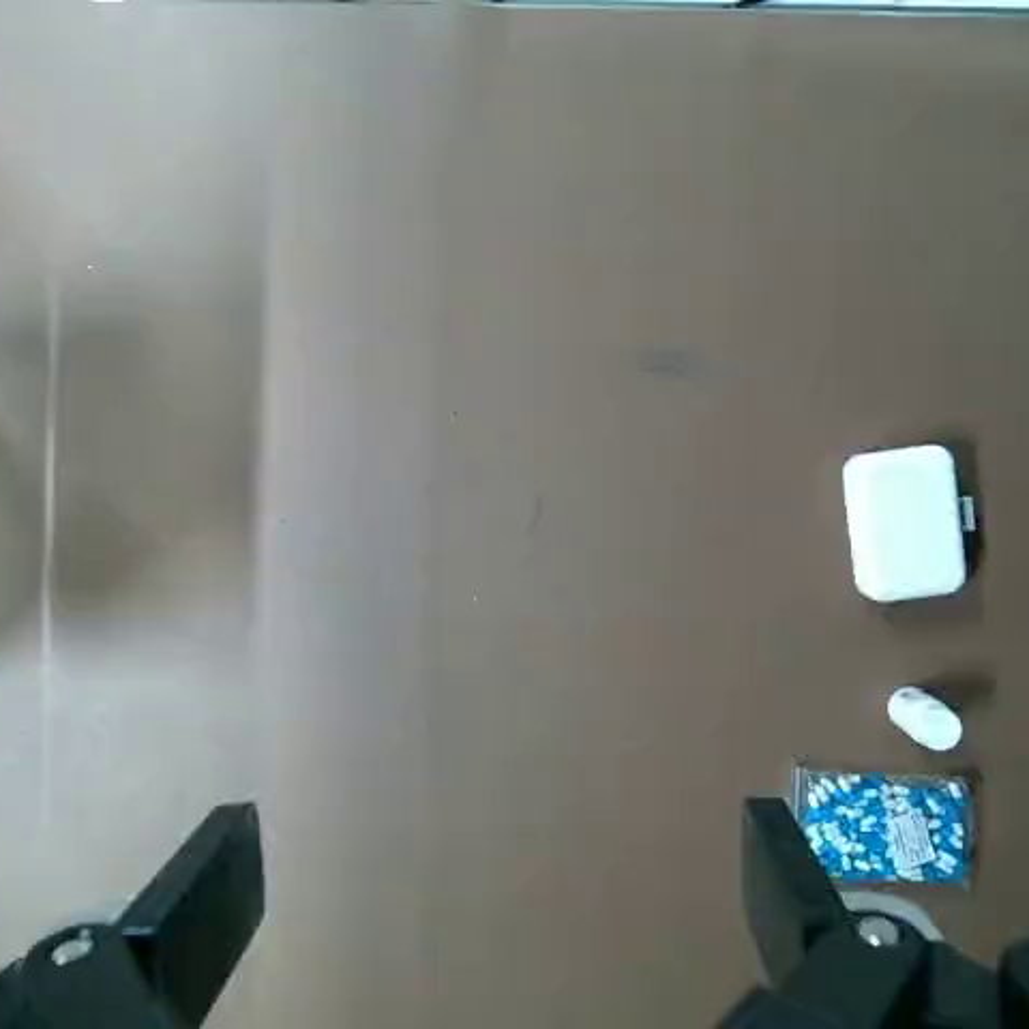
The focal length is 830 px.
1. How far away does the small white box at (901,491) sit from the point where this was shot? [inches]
23.1 in.
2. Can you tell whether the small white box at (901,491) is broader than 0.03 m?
Yes.
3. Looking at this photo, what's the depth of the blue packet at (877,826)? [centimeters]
62.7 cm.
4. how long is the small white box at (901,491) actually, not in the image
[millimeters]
109 mm.
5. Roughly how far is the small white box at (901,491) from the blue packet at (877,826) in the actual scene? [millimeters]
256 mm.
